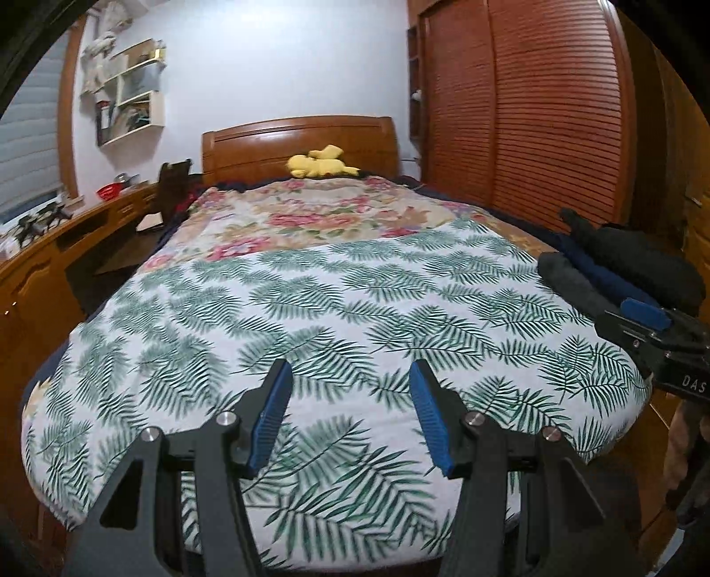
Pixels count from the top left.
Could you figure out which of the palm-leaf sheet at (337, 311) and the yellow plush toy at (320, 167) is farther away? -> yellow plush toy
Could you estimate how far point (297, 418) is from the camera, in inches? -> 11.3
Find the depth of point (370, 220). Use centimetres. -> 102.8
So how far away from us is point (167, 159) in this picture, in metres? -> 1.581
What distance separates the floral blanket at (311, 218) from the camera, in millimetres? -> 1097
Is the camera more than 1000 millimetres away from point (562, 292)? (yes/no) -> no
